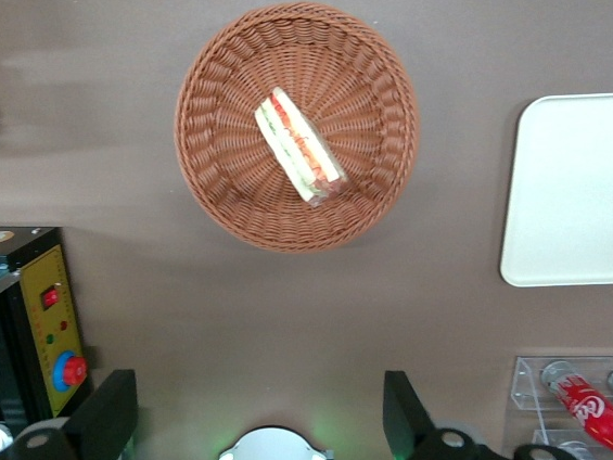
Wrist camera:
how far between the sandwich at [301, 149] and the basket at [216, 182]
About 14.6 cm.

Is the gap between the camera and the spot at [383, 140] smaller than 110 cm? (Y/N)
Y.

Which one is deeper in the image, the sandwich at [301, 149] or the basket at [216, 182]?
The basket.

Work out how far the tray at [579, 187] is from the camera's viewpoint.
About 58.4 cm.

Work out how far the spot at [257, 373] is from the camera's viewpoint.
About 67.7 cm.

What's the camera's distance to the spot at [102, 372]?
About 67.6 cm.

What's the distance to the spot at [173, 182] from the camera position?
About 57.9 cm.

